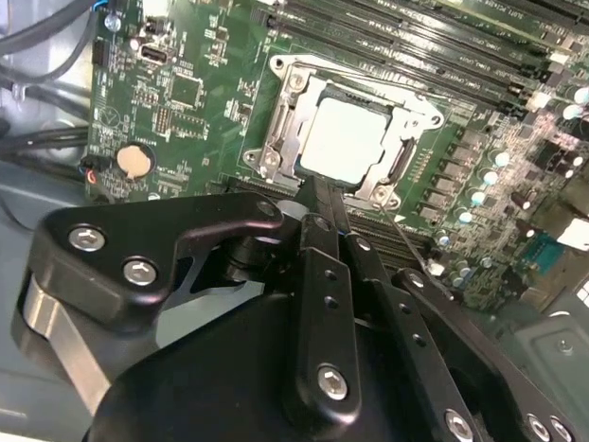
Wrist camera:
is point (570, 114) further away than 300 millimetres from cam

No.

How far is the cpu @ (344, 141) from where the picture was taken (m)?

Around 0.215 metres.

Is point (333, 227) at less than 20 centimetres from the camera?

Yes.

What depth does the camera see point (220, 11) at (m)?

The depth is 0.191 metres.

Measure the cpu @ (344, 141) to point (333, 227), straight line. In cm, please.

Around 10.4 centimetres.

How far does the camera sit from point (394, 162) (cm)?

Roughly 22.5 centimetres from the viewpoint.

